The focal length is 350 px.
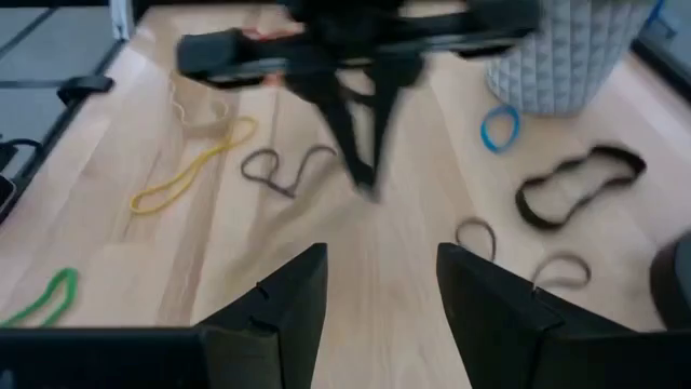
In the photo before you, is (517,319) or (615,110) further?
(615,110)

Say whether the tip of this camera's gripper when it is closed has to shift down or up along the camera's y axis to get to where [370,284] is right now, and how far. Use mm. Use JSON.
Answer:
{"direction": "down", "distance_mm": 50}

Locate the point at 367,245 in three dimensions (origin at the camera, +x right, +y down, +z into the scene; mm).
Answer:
(16, 41, 293)

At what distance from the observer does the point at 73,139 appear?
0.371m

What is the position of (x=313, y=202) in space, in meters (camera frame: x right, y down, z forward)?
(-0.032, 0.006, 0.321)

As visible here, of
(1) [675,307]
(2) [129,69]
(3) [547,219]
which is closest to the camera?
(1) [675,307]

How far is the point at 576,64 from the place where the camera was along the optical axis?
34.9cm

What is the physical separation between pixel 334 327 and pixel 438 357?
7.5 centimetres

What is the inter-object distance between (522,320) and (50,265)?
0.348 meters

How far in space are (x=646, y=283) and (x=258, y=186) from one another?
1.095 ft

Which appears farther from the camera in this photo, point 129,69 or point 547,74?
point 129,69

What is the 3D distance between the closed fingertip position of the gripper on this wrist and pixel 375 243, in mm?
187

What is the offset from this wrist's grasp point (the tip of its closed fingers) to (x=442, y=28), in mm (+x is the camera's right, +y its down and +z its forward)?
(36, -102, 64)

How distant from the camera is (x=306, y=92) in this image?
178 millimetres

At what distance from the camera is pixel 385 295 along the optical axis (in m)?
0.266

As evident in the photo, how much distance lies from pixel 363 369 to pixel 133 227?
227 millimetres

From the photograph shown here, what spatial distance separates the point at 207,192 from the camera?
32.7 centimetres

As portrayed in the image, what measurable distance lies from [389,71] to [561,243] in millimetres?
226

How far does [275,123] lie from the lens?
1.278 feet

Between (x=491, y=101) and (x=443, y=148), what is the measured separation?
0.359 ft

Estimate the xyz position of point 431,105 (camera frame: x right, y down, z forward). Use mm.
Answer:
(98, -107, 412)

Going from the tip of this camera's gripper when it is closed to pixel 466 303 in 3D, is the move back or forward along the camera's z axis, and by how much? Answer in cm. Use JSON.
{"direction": "back", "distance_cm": 2.4}

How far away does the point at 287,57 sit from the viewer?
0.182 meters

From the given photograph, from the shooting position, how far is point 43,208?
314mm

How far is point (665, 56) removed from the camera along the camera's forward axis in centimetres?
44.8

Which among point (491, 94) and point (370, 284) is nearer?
point (370, 284)

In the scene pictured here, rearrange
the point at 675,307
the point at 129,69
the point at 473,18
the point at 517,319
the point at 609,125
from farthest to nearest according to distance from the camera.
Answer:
the point at 129,69
the point at 609,125
the point at 675,307
the point at 473,18
the point at 517,319
